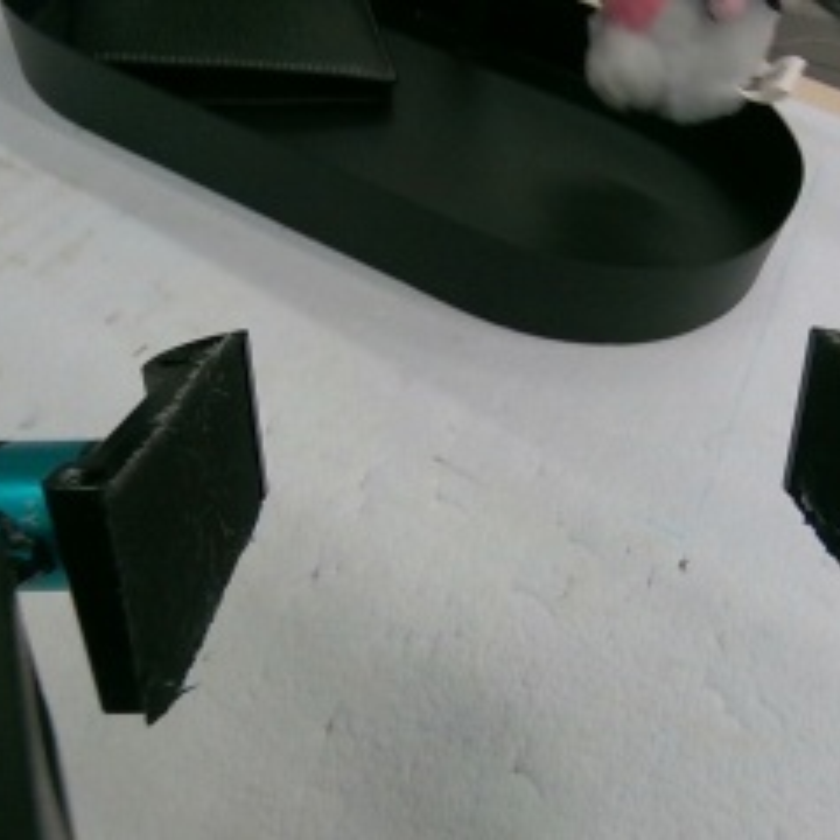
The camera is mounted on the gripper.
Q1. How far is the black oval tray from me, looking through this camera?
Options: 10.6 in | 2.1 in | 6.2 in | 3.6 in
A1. 10.6 in

